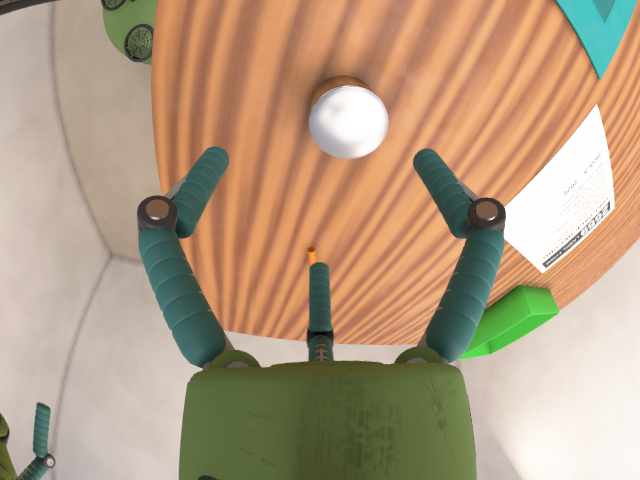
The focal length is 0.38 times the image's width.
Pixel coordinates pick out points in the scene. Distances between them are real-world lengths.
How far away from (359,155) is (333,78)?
80 millimetres

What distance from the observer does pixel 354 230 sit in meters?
0.357

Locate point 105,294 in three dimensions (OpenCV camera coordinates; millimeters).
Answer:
(-1712, 435, 1385)

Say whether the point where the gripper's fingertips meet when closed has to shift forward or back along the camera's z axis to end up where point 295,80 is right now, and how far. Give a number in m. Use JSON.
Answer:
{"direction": "forward", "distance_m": 0.072}

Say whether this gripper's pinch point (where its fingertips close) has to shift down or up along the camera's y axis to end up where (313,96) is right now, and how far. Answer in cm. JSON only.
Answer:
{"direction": "up", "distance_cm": 11.4}

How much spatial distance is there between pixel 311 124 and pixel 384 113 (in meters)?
0.060

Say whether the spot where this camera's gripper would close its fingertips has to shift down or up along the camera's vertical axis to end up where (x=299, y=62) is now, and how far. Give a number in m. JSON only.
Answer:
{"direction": "up", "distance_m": 0.146}

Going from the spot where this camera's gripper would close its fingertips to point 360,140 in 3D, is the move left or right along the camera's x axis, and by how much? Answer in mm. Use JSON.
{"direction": "right", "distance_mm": 34}

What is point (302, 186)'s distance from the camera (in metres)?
0.297

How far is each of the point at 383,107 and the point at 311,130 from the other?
2.45 inches

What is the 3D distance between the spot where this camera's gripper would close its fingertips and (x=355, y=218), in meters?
0.216

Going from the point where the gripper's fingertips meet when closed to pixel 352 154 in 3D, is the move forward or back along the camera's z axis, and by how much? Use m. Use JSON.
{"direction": "forward", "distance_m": 0.075}

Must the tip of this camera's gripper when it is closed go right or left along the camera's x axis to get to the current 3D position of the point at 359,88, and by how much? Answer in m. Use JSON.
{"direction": "right", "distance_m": 0.030}

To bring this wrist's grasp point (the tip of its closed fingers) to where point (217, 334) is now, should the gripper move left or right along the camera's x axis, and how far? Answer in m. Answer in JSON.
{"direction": "left", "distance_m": 0.027}

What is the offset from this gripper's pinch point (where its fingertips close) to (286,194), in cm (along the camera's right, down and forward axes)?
(-4.3, -3.7, 17.8)

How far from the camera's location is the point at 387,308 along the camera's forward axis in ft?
1.827

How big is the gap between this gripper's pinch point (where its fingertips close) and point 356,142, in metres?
0.095

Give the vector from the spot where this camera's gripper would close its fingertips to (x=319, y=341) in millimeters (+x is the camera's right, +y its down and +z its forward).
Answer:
(-1, 78, 1)

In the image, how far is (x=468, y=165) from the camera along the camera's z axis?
0.268m

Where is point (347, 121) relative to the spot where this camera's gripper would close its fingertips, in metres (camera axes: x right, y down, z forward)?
(0.022, -0.075, 0.051)
